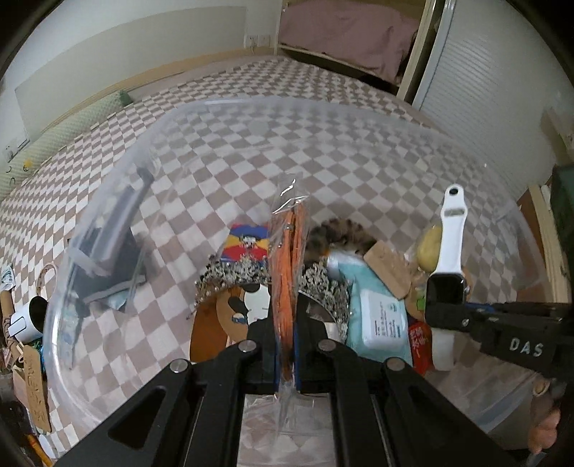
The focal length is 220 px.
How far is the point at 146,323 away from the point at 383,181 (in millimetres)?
507

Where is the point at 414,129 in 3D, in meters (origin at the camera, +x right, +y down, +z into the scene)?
(0.139, -0.125, 0.182)

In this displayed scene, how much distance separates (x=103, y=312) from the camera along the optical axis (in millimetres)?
240

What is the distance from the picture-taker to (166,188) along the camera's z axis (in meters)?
0.373

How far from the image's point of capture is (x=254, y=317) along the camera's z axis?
8.96 inches

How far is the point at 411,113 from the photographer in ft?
2.103

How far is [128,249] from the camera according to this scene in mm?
266

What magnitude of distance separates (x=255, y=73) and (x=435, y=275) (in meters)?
1.010

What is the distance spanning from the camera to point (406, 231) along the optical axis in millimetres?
359

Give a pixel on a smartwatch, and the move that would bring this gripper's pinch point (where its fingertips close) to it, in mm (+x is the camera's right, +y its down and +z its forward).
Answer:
(445, 291), offset (128, 1, 7)

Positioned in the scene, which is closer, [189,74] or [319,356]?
[319,356]

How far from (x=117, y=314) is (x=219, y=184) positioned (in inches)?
11.29

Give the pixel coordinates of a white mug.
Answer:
(25,319)

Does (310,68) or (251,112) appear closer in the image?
(251,112)

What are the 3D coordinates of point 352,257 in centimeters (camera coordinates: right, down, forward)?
(8.8, 1.4, 27.7)

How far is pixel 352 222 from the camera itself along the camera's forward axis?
0.292 metres

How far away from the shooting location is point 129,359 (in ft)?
0.701

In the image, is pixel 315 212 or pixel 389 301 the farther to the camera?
pixel 315 212

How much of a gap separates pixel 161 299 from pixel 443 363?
34.0 centimetres

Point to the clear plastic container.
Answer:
(251, 103)
